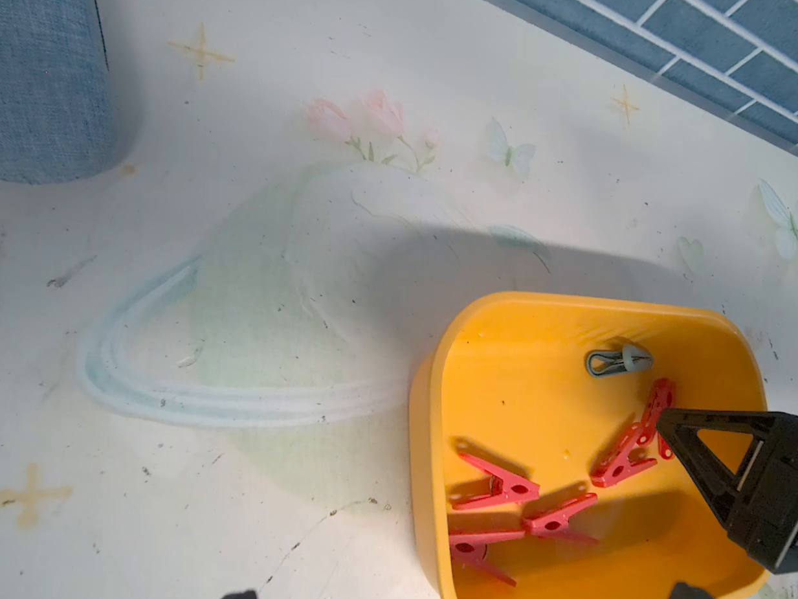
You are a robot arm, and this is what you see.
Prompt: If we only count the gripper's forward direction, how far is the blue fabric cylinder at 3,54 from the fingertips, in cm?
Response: 13.5 centimetres

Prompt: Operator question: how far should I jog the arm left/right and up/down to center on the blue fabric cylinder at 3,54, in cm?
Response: 17.7 centimetres left / 10.7 centimetres up

